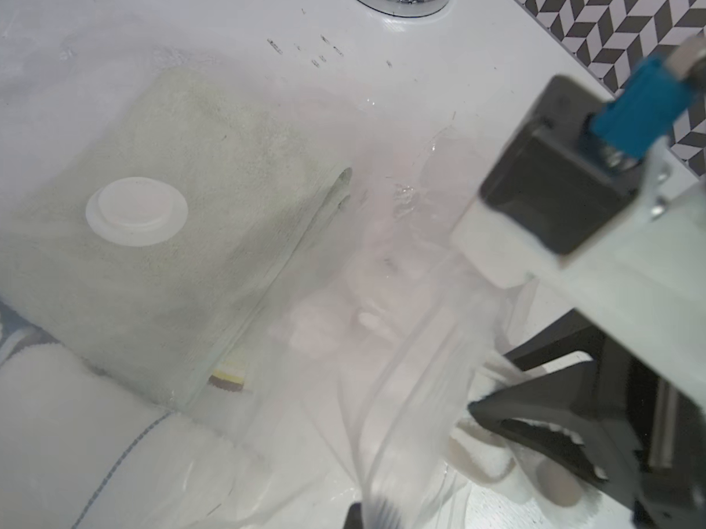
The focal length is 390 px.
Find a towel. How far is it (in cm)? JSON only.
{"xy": [77, 283], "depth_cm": 26.1}
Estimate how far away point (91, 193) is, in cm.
28.8
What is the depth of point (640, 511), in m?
0.128
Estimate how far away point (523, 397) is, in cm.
16.3
